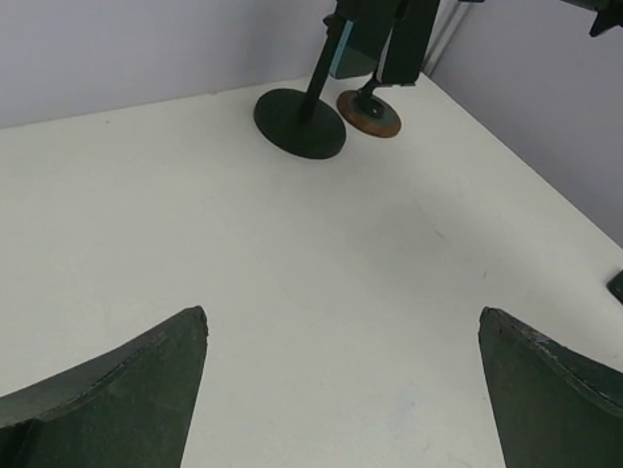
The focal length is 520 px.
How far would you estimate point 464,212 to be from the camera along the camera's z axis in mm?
635

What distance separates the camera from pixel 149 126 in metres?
0.538

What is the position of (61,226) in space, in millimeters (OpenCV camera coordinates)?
(-197, -6, 424)

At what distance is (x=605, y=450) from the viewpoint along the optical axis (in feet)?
0.238

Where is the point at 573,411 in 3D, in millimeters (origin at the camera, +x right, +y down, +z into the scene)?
(44, 30, 83)

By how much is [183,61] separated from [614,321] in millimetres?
575

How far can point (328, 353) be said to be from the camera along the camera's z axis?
428mm

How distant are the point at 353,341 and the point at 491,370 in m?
0.318

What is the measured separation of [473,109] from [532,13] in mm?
170

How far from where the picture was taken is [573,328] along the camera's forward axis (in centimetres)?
56.1

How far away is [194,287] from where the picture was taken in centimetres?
42.8

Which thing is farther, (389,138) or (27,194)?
(389,138)

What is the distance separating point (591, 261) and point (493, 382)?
2.068 ft

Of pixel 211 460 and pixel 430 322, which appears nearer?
pixel 211 460

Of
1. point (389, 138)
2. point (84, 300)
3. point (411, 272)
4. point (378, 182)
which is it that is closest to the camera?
point (84, 300)

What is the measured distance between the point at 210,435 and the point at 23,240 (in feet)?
0.669

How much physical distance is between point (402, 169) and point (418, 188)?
0.035 meters

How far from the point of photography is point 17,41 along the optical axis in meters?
0.429

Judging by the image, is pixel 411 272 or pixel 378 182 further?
pixel 378 182

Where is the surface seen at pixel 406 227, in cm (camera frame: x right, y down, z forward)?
(10.6, -0.7, 57.6)

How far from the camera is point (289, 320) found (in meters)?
0.438

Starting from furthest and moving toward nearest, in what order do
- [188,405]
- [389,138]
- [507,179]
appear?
[507,179] → [389,138] → [188,405]

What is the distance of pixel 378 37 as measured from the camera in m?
0.506
